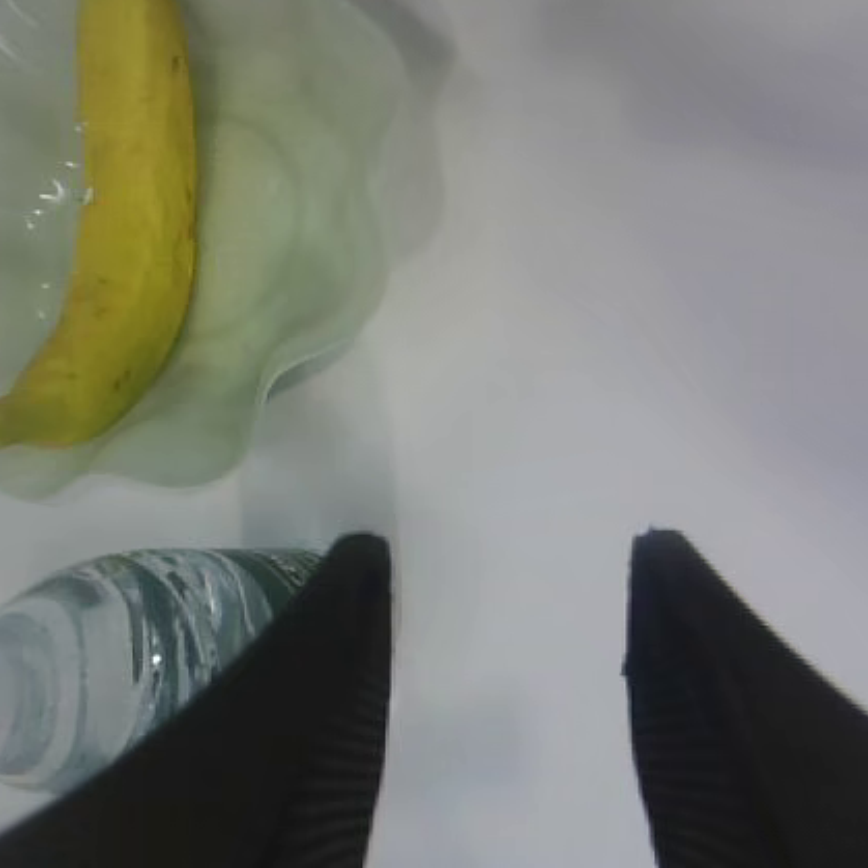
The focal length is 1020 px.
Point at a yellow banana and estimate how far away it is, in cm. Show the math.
Location: (106, 349)
Endpoints: (37, 443), (178, 14)
Apparent span = √((178 − 37)² + (443 − 14)²) = 452 px
True span ≈ 16.5 cm
Distance = focal length × true span ÷ apparent span = 1020 × 16.5 ÷ 452 = 37.2 cm
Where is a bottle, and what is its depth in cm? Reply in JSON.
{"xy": [27, 697], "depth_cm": 20.6}
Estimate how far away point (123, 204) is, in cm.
36.4
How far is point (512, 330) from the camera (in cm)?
35.4
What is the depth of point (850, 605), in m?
0.305
